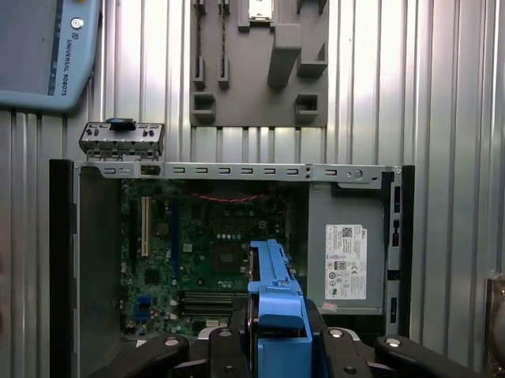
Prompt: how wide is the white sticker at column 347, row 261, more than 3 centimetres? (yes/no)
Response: yes

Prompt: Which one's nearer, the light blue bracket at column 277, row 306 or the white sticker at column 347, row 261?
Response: the light blue bracket

